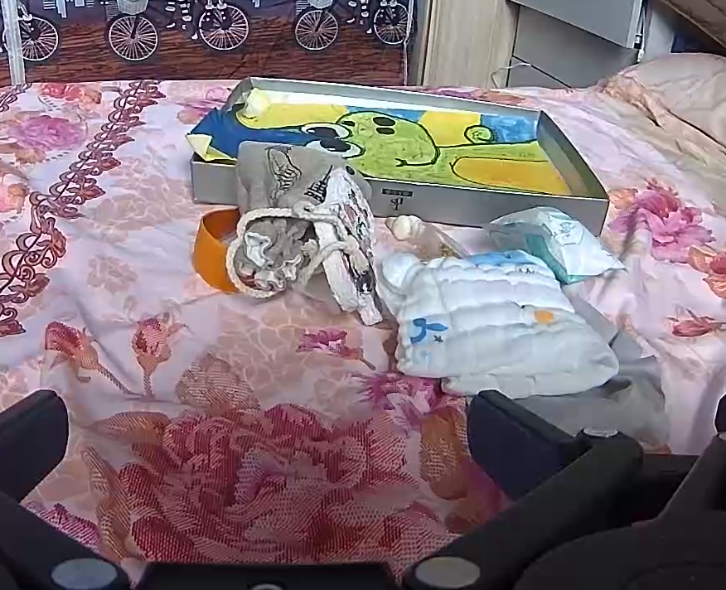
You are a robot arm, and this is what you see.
Let me know the depth of the spot at pixel (450, 484). About 0.291 m
What is the distance between the camera and the spot at pixel (360, 234)? About 0.404 m
Need depth of the spot at pixel (137, 50) from the camera. About 1.078 m
Tell me if the spot at pixel (150, 120) is nearer to the camera than 0.9 m. Yes
